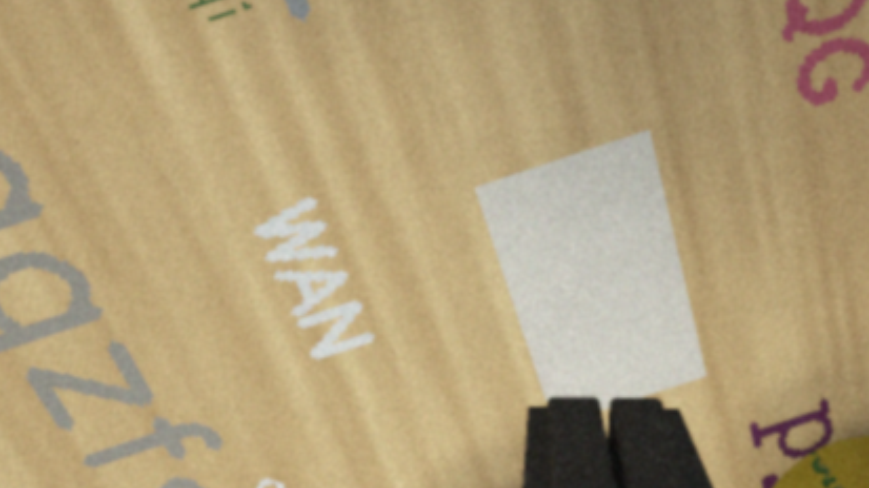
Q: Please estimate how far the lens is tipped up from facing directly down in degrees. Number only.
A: 24
